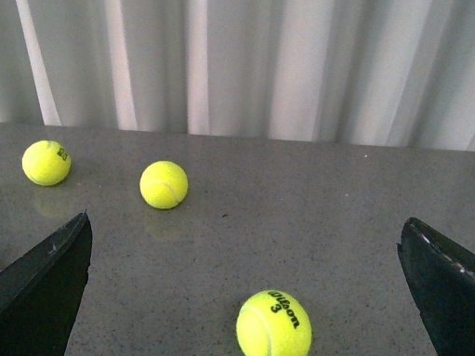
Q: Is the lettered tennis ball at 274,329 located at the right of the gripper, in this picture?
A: yep
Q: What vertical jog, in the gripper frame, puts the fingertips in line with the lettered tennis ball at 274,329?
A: down 8.5 in
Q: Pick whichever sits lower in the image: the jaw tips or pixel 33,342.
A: pixel 33,342
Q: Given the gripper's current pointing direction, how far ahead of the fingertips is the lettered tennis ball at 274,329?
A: 4.3 in
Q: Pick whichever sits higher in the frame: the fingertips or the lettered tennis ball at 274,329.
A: the fingertips
